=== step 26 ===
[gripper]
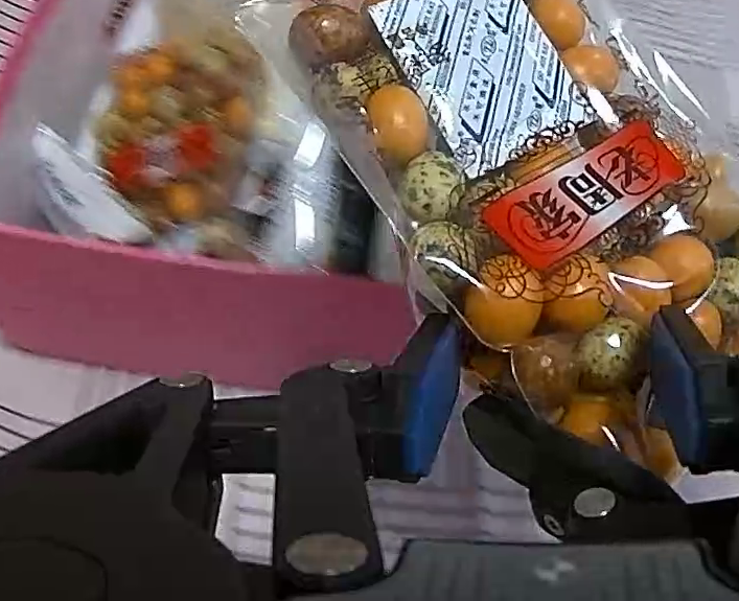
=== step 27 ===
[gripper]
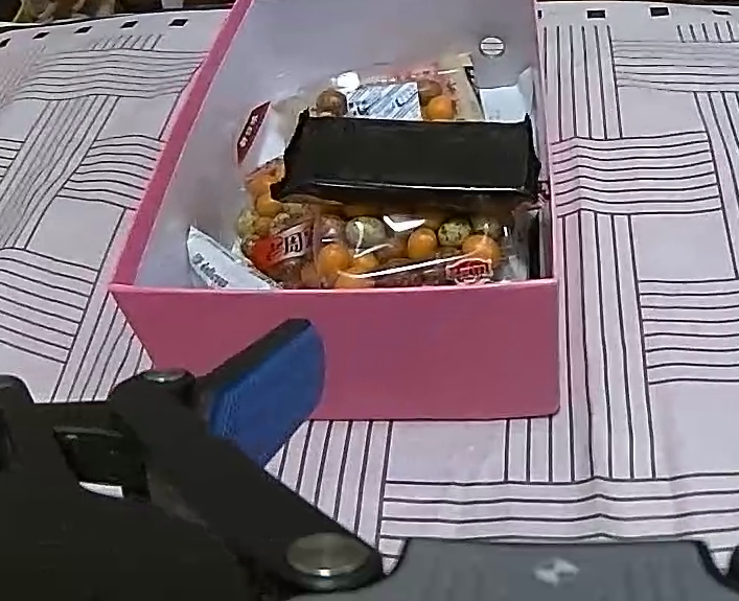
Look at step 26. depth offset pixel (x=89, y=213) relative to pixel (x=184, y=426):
21.9 centimetres
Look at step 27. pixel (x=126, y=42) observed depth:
68.6 centimetres
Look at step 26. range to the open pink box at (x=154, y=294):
27.4 centimetres
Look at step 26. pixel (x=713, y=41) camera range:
50.2 centimetres
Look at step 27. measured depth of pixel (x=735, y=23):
56.9 centimetres
